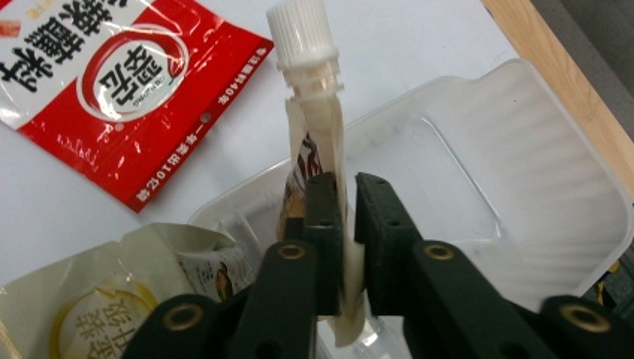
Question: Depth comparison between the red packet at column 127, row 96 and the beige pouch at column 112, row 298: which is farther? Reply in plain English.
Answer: Between the beige pouch at column 112, row 298 and the red packet at column 127, row 96, the one that lies farther from the camera is the red packet.

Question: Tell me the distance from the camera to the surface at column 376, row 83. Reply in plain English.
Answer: Relative to the camera, the surface at column 376, row 83 sits at a depth of 279 mm.

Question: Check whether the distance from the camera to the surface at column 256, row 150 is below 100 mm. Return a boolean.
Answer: false

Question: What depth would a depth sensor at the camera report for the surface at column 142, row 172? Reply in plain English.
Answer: The surface at column 142, row 172 is at a depth of 215 mm.

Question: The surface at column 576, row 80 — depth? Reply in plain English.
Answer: The depth of the surface at column 576, row 80 is 356 mm.

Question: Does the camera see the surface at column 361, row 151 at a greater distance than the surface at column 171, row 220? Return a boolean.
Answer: true

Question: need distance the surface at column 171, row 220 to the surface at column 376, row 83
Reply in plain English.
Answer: Between the surface at column 171, row 220 and the surface at column 376, row 83, the distance is 195 mm.

